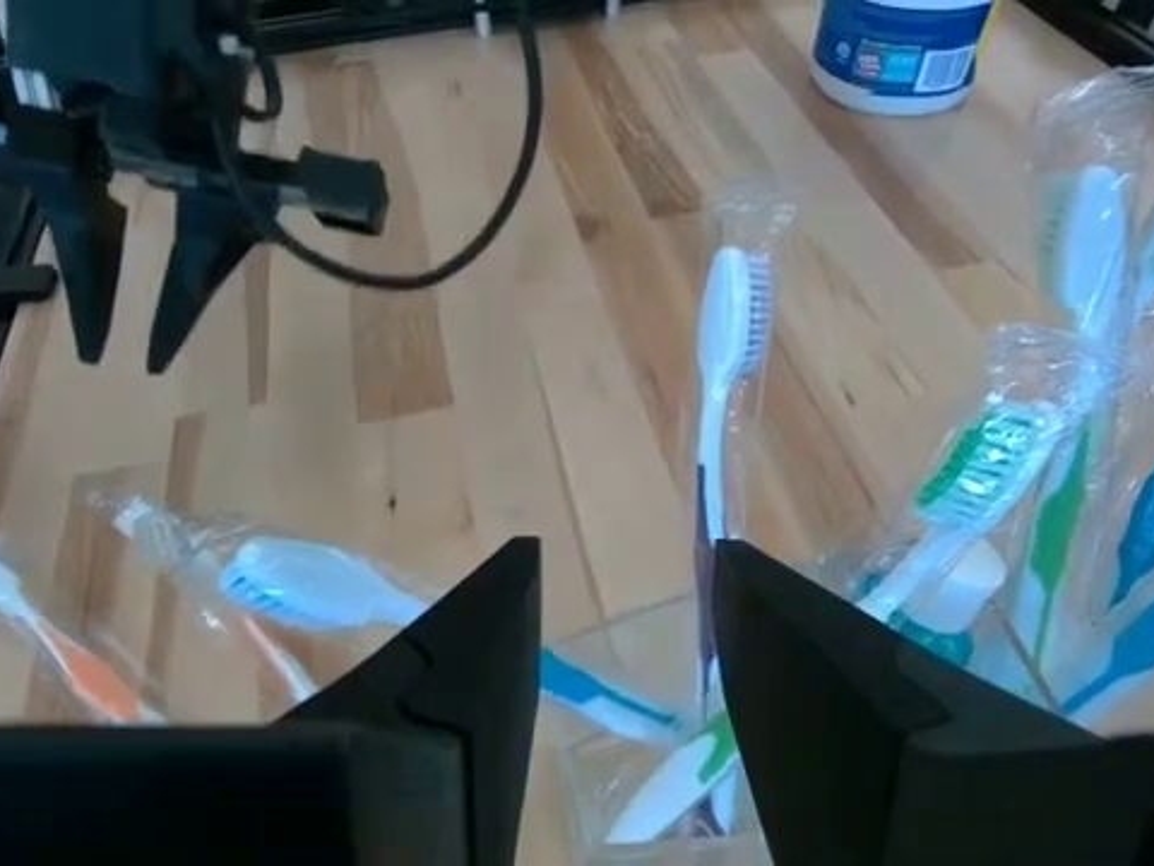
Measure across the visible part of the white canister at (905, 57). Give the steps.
True size ≈ 9.8 cm
Edges: (813, 57), (974, 57)
Size in pixels = 974 - 813 = 161 px
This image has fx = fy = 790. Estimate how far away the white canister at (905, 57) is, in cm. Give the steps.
Distance = focal length * true size / size in pixels = 790 * 9.8 / 161 = 48.1 cm
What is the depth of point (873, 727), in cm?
6.1
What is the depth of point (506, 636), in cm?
7.6
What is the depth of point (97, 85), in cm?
26.5
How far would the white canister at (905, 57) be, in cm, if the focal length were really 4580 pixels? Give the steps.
Distance = focal length * true size / size in pixels = 4580 * 9.8 / 161 = 278.8 cm
